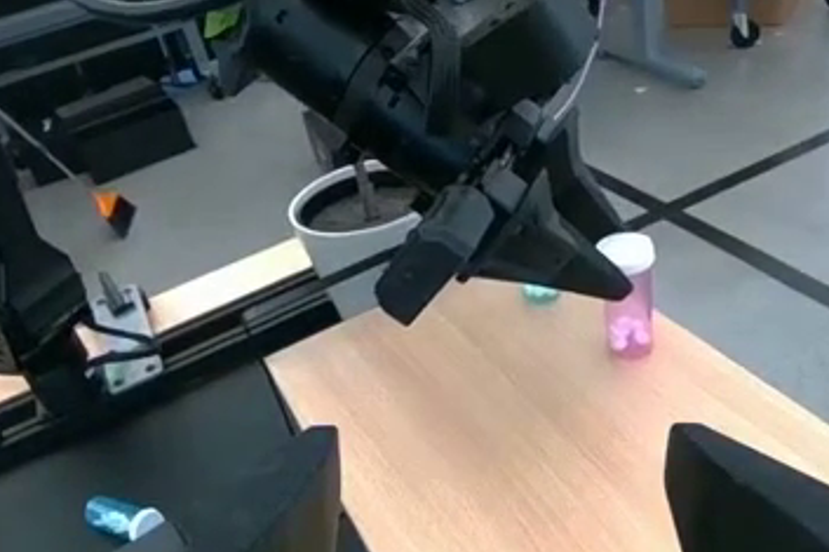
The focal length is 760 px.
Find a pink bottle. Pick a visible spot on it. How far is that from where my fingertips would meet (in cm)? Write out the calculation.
Where the fingertips would meet: at (502, 452), depth ≈ 10.9 cm
Pink bottle: at (628, 308), depth ≈ 37.2 cm
Ahead = object depth - fingertip depth = 37.2 - 10.9 = 26.3 cm
Right of the fingertips ≈ 8.7 cm
Down from the fingertips ≈ -2.6 cm
Total distance = √(ahead² + right² + down²) = √(26.3² + 8.7² + (-2.6)²) = 27.8 cm
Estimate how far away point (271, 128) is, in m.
3.742
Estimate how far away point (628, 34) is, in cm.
351.8
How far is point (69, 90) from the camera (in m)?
3.721
